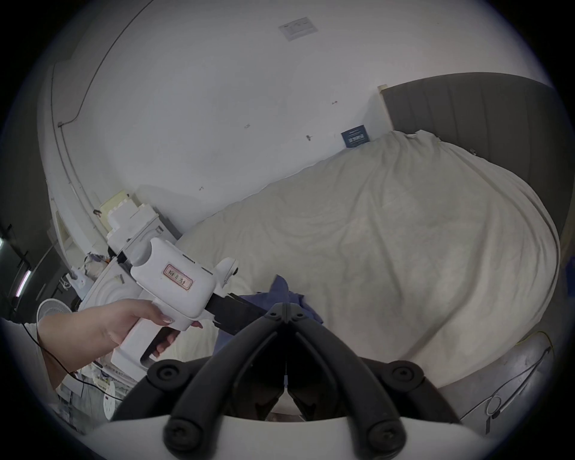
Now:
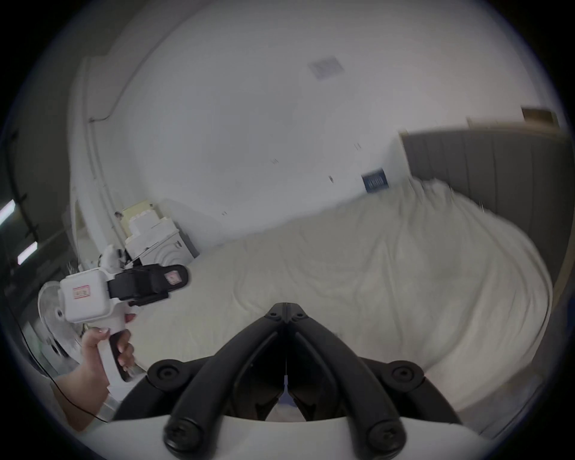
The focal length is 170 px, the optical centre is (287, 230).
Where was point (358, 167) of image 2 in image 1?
[337, 125]
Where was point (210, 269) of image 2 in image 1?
[191, 246]
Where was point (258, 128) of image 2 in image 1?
[227, 95]
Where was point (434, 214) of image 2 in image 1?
[420, 160]
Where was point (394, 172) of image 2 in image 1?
[375, 127]
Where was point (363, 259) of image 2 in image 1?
[346, 210]
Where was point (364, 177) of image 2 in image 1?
[343, 133]
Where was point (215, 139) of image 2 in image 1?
[183, 114]
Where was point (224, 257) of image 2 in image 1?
[204, 232]
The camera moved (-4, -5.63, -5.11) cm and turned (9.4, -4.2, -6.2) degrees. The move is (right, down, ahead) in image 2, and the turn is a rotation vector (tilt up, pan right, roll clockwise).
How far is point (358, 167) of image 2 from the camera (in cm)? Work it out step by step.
In image 1: (337, 125)
Lens distortion: too large to triangulate
Depth ≈ 110.8 cm
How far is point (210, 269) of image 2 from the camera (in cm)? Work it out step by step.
In image 1: (191, 246)
Lens distortion: too large to triangulate
Depth ≈ 105.6 cm
